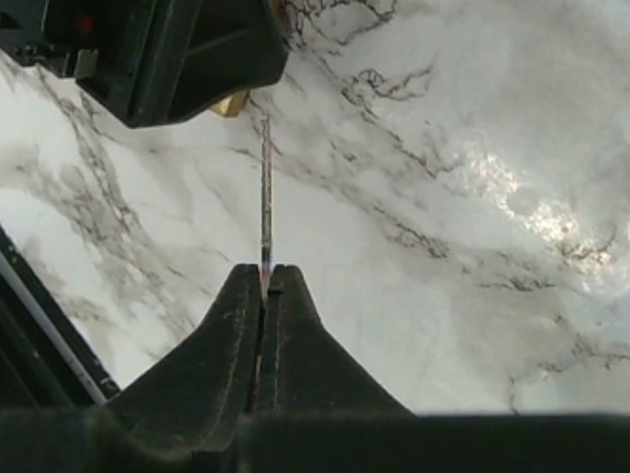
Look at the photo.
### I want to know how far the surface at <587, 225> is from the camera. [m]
Estimated at 0.22 m.

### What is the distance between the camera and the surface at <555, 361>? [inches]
I'd say 9 in.

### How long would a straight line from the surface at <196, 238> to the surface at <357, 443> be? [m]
About 0.29 m.

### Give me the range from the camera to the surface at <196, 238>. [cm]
It's roughly 32 cm from the lens.

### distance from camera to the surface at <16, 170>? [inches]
Roughly 15 in.

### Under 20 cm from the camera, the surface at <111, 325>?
No.

